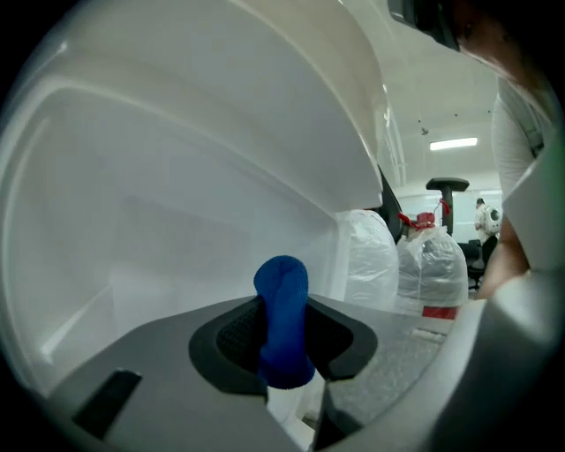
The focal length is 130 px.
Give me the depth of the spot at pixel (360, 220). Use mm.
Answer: Around 238 mm.
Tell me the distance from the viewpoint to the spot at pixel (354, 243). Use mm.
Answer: It's roughly 212 mm from the lens.
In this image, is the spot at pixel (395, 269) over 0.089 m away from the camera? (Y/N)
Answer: Y
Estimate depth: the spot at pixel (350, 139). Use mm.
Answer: About 71 mm.
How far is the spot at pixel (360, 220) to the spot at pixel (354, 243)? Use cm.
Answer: Around 5.6 cm, point to point.
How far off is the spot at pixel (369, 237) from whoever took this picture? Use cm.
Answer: Approximately 21.4 cm.
